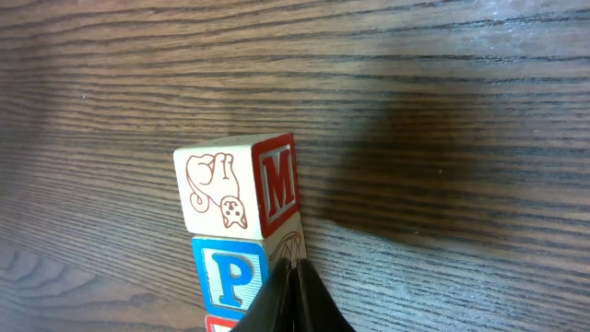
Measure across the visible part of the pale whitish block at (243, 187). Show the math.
True size ~ 4.0 cm
Endpoints: (180, 194), (295, 183)
Size in the image = sqrt((295 - 180)**2 + (194 - 183)**2) = 116 px
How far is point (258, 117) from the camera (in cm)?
11.7
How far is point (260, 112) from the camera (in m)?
0.116
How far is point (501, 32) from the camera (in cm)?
8.1
